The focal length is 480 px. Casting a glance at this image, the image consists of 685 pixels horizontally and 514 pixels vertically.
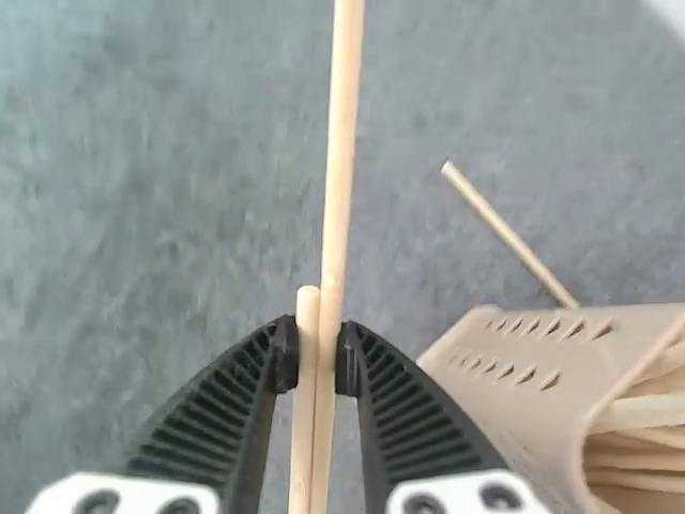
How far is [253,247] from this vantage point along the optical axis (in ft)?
0.886

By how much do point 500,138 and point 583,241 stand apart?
82mm

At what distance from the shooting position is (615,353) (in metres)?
0.144

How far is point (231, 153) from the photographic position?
0.893 feet

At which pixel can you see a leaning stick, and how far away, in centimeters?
[503,237], 29.4 centimeters

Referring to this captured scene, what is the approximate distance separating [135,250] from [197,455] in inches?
7.93

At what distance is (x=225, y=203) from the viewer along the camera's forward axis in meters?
0.270

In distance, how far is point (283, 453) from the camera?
0.863 feet

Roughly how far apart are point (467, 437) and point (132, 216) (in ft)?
0.751

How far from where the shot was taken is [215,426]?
0.092 meters

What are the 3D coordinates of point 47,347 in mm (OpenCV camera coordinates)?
(-158, 47, 251)

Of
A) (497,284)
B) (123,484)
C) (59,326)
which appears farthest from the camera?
(497,284)

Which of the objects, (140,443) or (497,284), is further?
(497,284)

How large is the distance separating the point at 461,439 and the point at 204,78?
0.250 meters

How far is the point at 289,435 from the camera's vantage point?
265 millimetres

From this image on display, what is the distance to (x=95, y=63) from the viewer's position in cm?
26.3

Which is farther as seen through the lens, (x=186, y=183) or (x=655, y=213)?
(x=655, y=213)

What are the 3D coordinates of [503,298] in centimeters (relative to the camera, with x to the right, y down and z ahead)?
(9.1, 2.4, 29.0)
